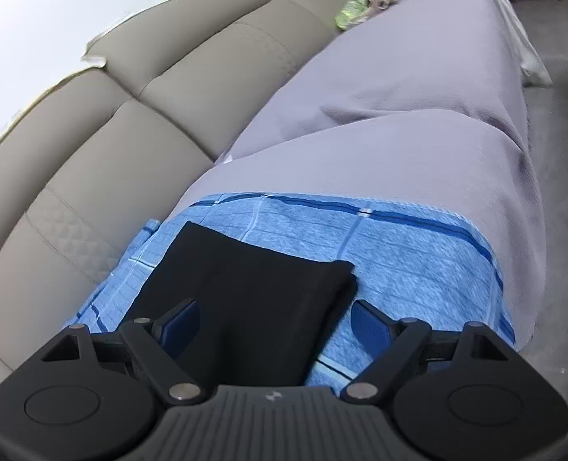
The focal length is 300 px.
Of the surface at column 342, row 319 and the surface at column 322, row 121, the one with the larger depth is the surface at column 322, row 121.
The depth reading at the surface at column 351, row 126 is 35 cm.
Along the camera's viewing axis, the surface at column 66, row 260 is 48 cm out.
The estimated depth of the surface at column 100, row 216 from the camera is 53 cm.
